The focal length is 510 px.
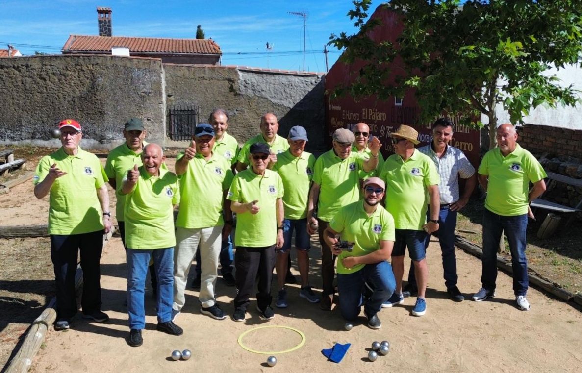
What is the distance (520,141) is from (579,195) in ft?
6.46

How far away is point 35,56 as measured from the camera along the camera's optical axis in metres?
15.0

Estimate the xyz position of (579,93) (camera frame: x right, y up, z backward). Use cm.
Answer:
(605, 194, -1064)

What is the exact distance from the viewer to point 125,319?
16.7ft

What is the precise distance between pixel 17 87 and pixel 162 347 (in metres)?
13.5

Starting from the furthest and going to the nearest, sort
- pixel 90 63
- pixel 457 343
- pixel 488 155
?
pixel 90 63
pixel 488 155
pixel 457 343

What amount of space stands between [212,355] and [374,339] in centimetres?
147

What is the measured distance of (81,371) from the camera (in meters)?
4.12

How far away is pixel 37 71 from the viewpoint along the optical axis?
15070mm

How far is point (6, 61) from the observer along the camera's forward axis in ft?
49.4

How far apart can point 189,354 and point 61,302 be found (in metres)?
1.49

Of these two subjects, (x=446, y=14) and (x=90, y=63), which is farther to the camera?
(x=90, y=63)

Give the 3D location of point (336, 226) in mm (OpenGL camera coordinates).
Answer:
(431, -379, -4844)

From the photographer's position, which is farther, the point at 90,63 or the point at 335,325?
the point at 90,63

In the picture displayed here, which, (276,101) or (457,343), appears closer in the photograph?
(457,343)

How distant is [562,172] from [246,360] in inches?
272

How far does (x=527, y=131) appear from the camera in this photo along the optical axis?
9.83 meters

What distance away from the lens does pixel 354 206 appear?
4.82 metres

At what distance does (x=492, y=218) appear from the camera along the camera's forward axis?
18.0ft

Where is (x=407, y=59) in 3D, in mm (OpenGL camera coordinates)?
(1607, 1756, -7016)

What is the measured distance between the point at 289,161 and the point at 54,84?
12394mm

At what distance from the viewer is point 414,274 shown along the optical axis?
570 centimetres

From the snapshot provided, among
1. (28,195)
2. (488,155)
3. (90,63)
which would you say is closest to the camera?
(488,155)
